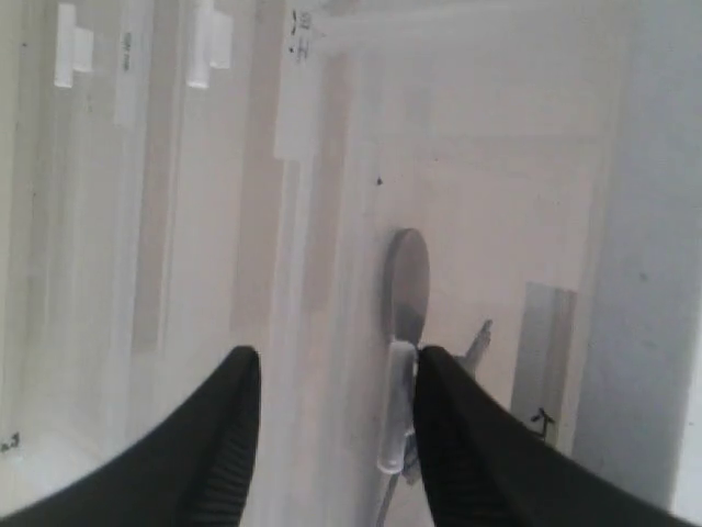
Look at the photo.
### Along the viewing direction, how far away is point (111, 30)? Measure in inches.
It's 9 in away.

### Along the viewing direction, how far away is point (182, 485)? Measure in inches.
It's 3 in away.

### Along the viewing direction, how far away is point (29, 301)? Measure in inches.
It's 9 in away.

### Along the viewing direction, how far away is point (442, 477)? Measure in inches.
It's 4 in away.

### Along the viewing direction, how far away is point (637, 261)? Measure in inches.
It's 4 in away.

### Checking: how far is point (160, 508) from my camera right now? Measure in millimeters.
Roughly 61 mm from the viewpoint.

